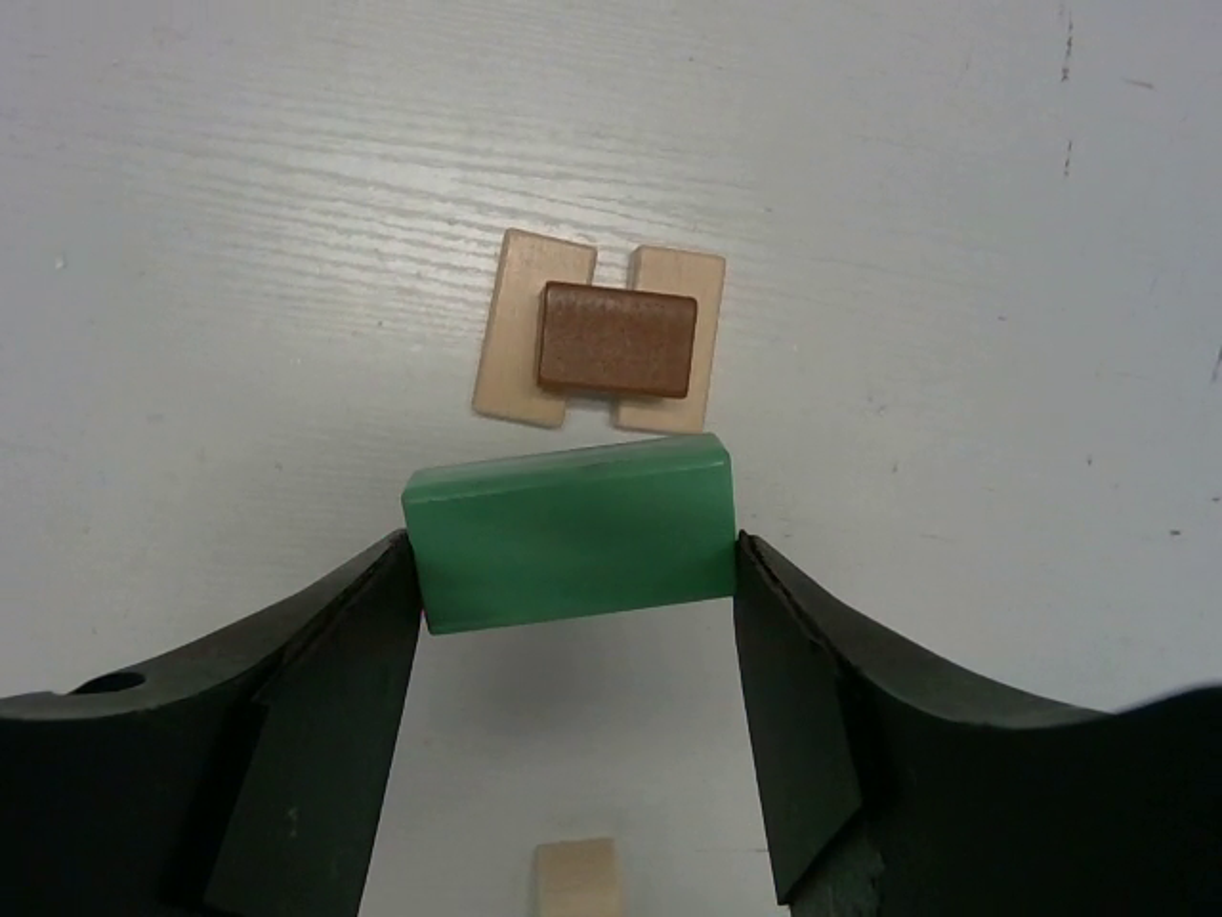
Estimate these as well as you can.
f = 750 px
Ranked by vertical place in the image, with rank 1 nearest the top edge, which of the pale block at column 531, row 258 or the green square block at column 579, row 533 has the higher-numbered rank?
The green square block.

Would the green square block at column 579, row 533 have a smaller row number than the dark brown block at column 613, row 342 in an image array where row 0 is the top?
No.

